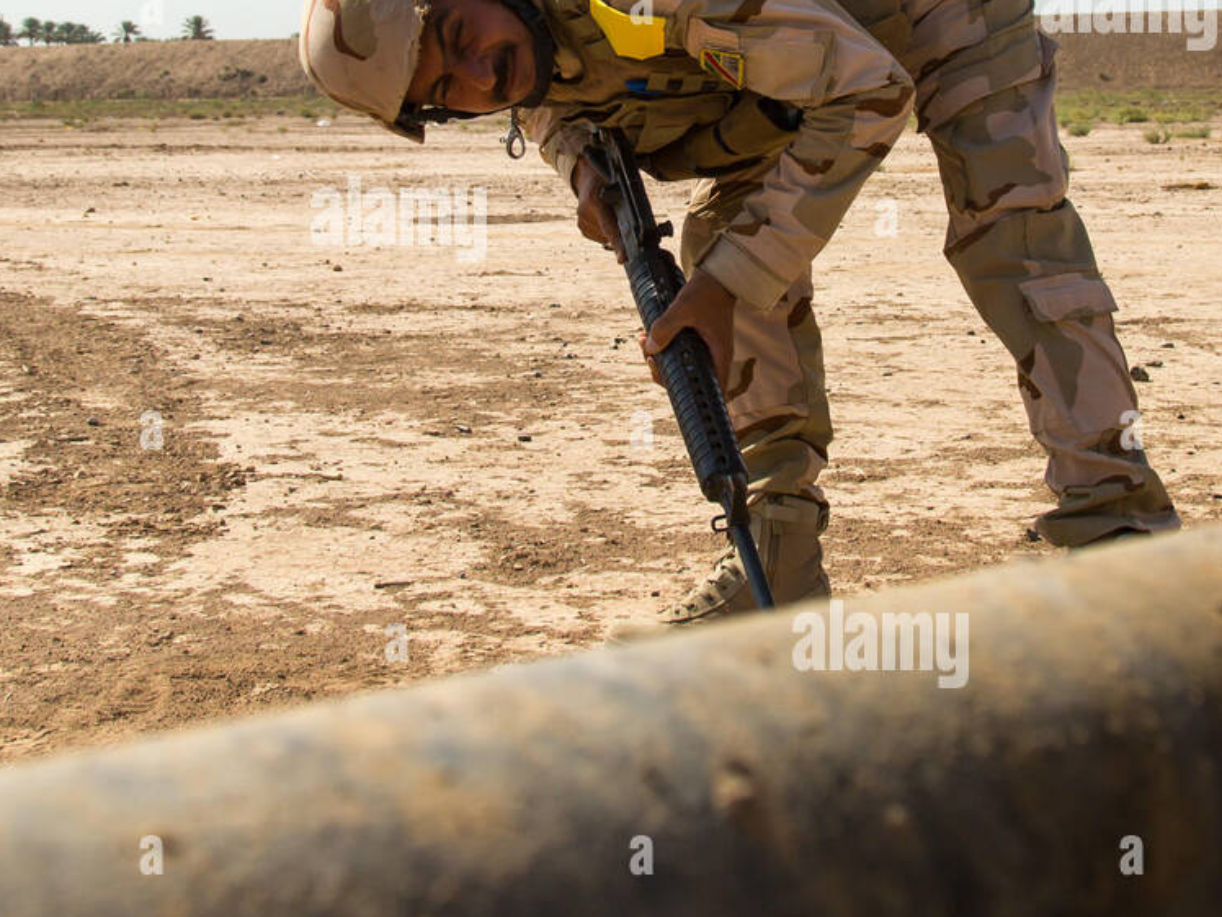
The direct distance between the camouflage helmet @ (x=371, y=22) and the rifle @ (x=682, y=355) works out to 63 cm.
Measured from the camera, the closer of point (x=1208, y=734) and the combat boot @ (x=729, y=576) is point (x=1208, y=734).
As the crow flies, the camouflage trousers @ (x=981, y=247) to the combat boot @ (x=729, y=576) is 62 cm.
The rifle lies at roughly 327 cm from the camera.
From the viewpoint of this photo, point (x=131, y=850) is 135 cm away.
